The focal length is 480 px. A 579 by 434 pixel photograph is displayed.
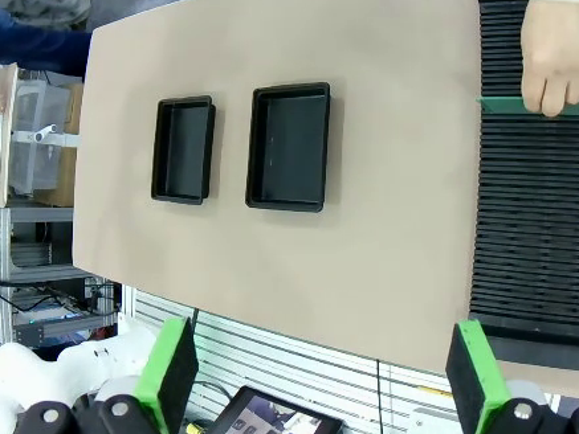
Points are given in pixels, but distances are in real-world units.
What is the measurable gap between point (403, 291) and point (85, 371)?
0.72 meters

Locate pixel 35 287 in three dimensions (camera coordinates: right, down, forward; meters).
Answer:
(-1.273, 0.362, 2.130)

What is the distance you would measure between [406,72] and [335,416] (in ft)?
2.07

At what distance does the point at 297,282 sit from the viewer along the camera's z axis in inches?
28.77

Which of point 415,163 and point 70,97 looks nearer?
point 415,163

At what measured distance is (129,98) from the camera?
970 millimetres

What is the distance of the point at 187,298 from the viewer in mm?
872

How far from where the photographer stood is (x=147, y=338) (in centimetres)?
112.2

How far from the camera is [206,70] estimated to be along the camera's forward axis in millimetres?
836

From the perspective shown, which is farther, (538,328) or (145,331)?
(145,331)

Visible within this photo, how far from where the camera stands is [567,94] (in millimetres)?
411

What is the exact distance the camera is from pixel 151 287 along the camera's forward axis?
3.050 feet

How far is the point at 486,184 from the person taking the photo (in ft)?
1.79

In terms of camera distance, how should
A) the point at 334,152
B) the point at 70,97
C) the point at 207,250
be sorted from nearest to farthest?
the point at 334,152, the point at 207,250, the point at 70,97

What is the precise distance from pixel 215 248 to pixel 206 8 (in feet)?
1.48

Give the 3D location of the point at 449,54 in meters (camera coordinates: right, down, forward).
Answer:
(0.214, -0.217, 0.587)

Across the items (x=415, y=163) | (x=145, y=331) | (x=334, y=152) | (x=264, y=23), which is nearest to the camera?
(x=415, y=163)

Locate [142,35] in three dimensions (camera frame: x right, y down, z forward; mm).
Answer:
(-323, -391, 947)

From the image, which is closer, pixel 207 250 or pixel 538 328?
pixel 538 328

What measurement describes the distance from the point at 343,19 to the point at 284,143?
0.707ft

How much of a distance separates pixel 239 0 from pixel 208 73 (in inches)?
5.70

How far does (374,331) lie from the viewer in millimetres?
658

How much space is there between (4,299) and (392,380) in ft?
5.61
